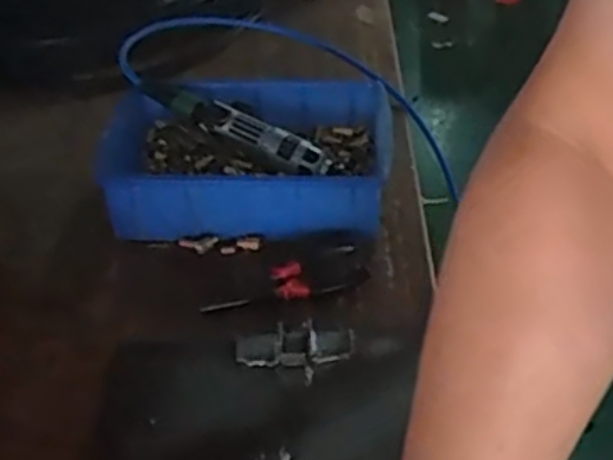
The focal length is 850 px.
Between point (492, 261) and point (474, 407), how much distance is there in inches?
2.44

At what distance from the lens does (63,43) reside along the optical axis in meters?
1.054

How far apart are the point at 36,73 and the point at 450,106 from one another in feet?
5.867

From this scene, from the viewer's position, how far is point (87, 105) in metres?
1.071

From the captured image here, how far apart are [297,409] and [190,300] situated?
0.551 ft

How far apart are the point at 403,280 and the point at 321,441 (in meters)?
0.219

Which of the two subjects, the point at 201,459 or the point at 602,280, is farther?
the point at 201,459

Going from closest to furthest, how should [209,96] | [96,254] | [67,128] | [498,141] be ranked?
[498,141]
[96,254]
[209,96]
[67,128]

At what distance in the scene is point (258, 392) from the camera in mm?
704

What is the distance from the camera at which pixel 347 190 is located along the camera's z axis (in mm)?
829

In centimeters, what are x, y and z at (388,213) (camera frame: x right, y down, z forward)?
(8.5, -1.7, 89.1)

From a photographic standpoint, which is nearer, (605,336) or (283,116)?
(605,336)

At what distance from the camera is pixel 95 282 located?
0.808 metres

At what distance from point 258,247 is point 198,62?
0.402m

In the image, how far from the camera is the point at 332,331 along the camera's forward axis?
0.751m

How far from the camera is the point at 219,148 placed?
3.043 feet

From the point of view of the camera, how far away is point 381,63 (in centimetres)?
115.0

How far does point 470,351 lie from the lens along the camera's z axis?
358 mm

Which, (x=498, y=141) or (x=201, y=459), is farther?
(x=201, y=459)

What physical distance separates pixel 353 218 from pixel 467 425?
1.675ft

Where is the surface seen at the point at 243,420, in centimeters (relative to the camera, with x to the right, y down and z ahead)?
(-5.0, 15.1, 68.1)

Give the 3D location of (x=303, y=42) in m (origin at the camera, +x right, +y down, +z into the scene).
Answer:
(-0.005, -0.251, 1.145)

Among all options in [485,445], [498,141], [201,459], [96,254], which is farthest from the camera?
[96,254]
